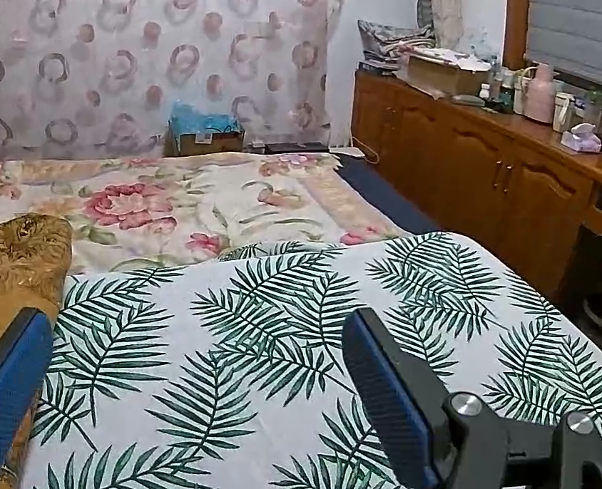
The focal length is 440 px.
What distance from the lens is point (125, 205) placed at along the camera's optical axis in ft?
3.71

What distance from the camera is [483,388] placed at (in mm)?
353

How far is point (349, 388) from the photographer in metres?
0.34

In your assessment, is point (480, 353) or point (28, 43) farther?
point (28, 43)

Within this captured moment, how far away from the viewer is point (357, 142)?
242.5 cm

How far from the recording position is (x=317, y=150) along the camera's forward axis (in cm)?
227.7

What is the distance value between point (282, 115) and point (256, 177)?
0.93 metres

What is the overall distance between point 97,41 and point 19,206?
1.07 metres

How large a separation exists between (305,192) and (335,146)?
3.914 ft

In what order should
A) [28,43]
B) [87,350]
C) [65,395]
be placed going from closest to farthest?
[65,395] < [87,350] < [28,43]

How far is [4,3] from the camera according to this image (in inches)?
55.41

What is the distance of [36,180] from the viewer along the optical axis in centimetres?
116.3

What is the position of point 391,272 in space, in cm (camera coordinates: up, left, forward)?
(-3.3, -10.4, 49.6)

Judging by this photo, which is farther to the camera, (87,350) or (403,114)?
(403,114)

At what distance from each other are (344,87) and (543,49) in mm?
1115

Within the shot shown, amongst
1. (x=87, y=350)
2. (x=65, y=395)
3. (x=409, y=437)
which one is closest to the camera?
(x=409, y=437)

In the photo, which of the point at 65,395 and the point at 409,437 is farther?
the point at 65,395

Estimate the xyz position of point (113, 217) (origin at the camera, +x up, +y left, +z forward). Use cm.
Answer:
(6.8, 48.4, 106.9)

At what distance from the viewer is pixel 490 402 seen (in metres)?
0.34

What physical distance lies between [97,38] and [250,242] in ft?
4.46

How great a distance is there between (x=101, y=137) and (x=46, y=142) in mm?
273

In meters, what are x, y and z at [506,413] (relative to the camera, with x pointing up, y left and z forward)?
(-0.143, -0.182, 0.328)

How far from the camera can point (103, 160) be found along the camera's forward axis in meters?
1.37
